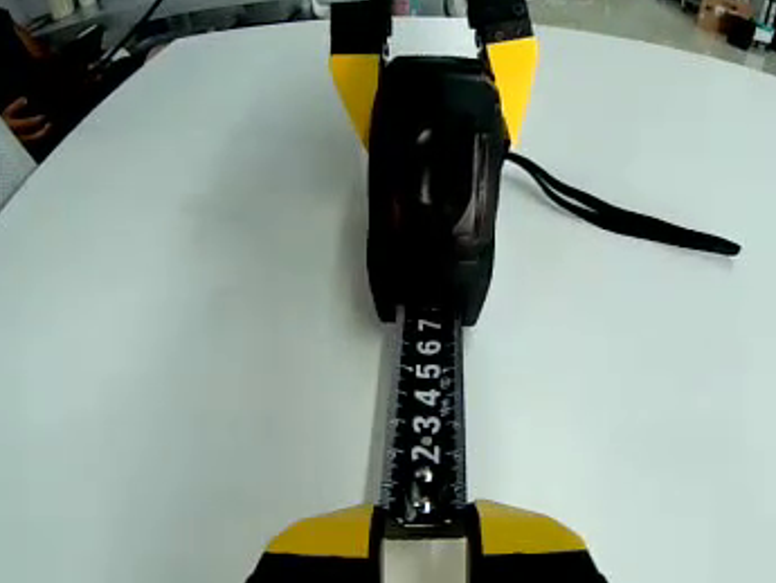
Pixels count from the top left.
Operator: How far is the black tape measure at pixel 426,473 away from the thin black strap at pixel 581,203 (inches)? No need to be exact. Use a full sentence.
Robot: Measured point to point, the black tape measure at pixel 426,473 and the thin black strap at pixel 581,203 are 7 in apart.
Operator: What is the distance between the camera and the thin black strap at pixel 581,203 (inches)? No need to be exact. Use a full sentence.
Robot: As far as I can tell, the thin black strap at pixel 581,203 is 10 in from the camera.
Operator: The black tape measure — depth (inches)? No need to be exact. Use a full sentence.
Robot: The estimated depth of the black tape measure from the camera is 5 in.
